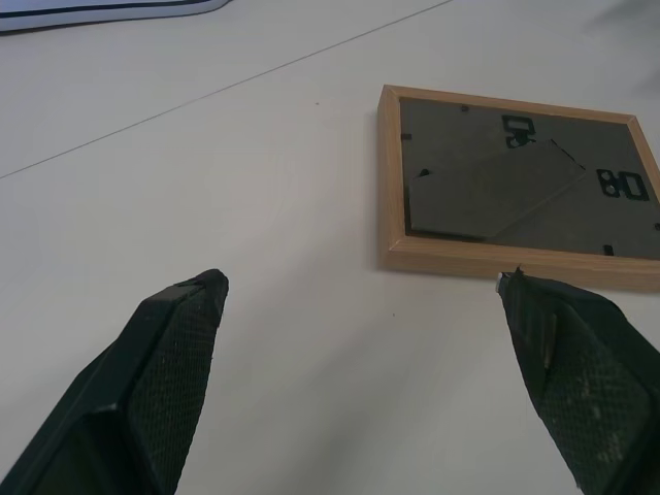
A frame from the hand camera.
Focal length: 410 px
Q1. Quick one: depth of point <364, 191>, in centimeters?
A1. 24 cm

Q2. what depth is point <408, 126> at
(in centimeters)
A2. 23 cm

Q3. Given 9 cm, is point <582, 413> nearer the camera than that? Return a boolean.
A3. true

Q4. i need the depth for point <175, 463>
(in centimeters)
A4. 7 cm

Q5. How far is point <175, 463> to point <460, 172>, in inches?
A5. 8 in

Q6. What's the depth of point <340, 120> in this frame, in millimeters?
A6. 260 mm

